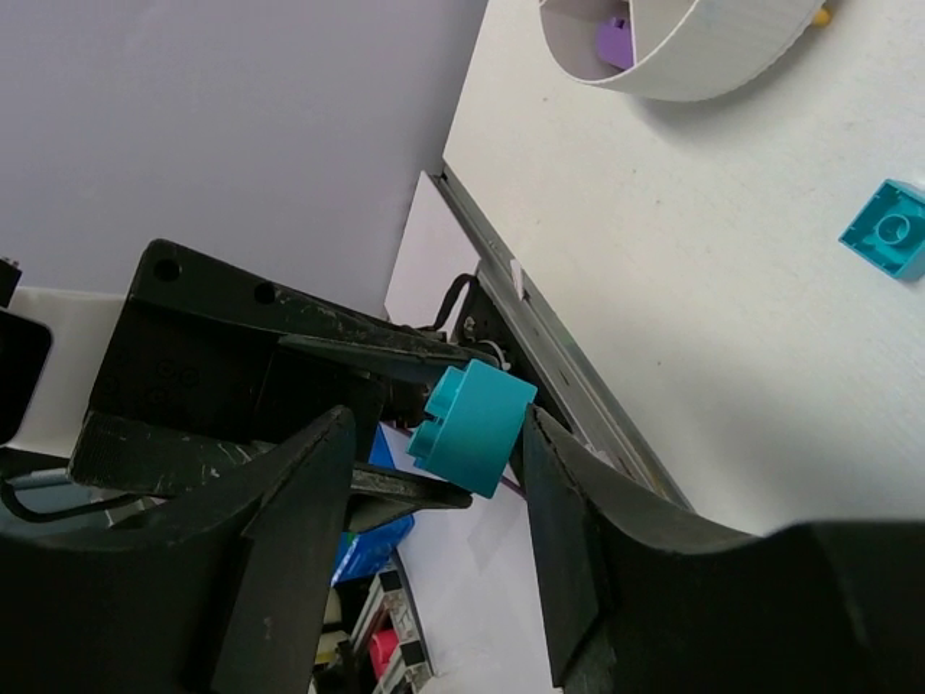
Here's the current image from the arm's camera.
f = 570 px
If the gripper's shell got scuffed by the purple brick @ <614, 35>, which side, left or right in the camera's view, would the scuff most likely be on?
Right

Was the camera aimed too far left to have the purple brick @ <614, 35> centred?
Yes

